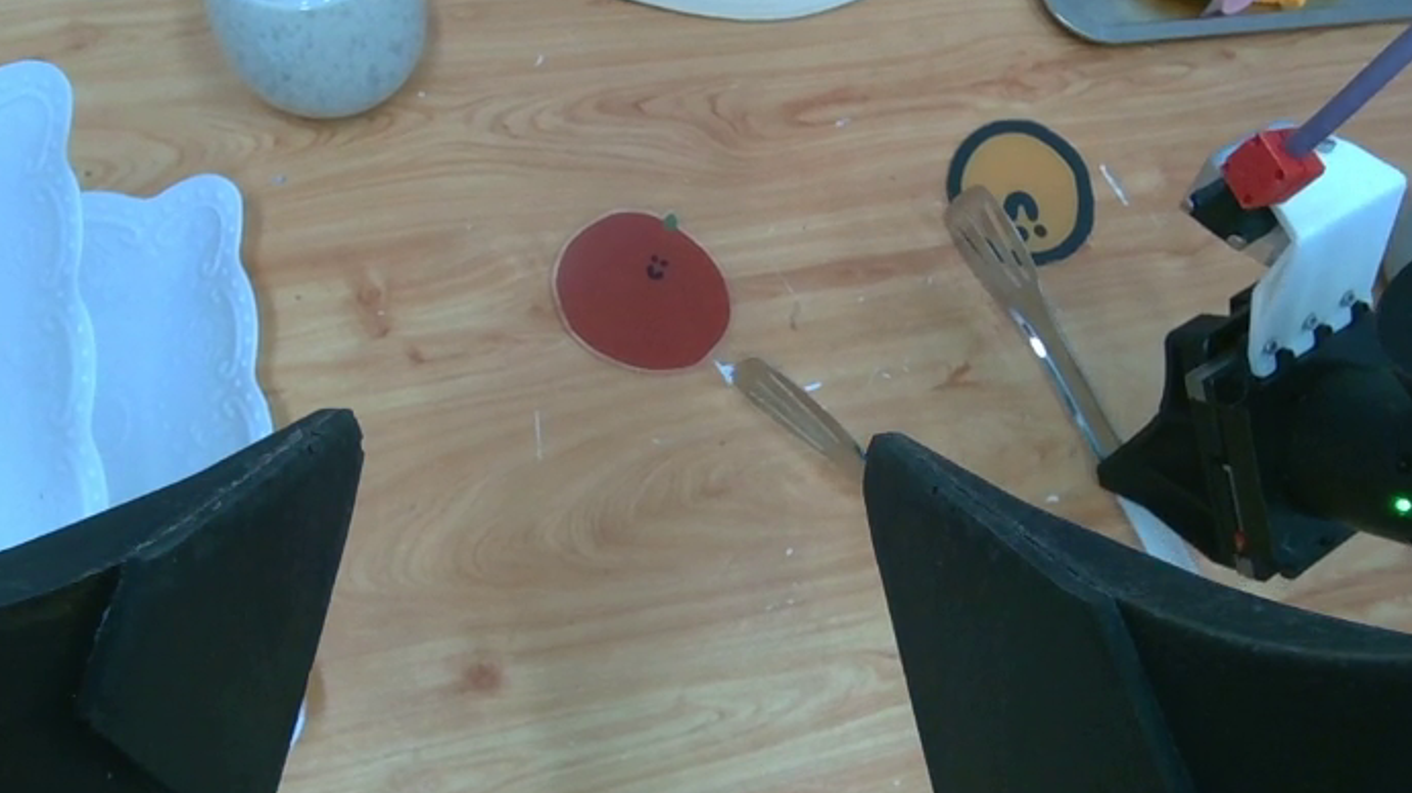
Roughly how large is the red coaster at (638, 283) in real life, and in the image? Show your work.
Physical size ≈ 8.4 cm
Opposite edges: (554, 292), (728, 292)
Apparent size = 728 − 554 = 174 px
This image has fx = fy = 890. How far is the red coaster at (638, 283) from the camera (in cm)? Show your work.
Depth = focal length × physical size / apparent size = 890 × 8.4 / 174 = 43.0 cm
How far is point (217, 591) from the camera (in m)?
0.10
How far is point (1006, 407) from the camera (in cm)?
42.9
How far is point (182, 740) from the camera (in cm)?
9.0
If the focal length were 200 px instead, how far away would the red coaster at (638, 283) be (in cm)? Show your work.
Depth = focal length × physical size / apparent size = 200 × 8.4 / 174 = 9.7 cm
